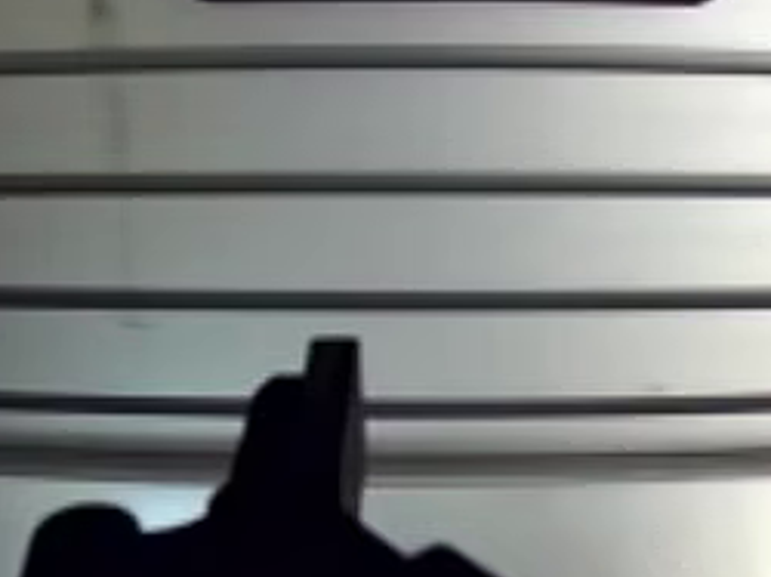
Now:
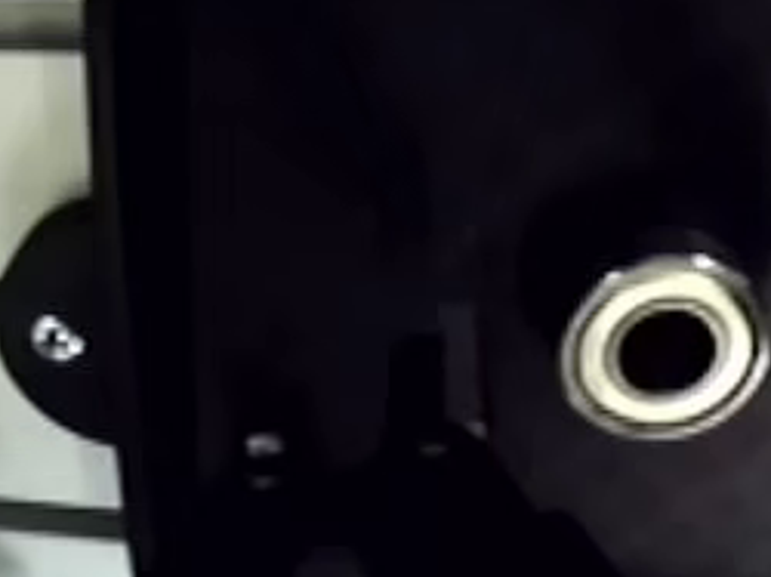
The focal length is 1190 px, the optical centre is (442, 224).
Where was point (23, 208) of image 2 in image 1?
out of view
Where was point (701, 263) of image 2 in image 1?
out of view
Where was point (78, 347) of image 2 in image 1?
out of view
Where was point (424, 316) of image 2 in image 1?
out of view
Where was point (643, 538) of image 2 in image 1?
out of view
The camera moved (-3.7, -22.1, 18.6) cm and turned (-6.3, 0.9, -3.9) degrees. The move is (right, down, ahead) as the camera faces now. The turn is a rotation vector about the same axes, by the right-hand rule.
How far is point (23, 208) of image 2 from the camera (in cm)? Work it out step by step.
Match in image 1: out of view, so can't triangulate
Estimated depth ≈ 18.8 cm
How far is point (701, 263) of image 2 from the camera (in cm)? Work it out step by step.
Match in image 1: out of view, so can't triangulate
Estimated depth ≈ 17.6 cm
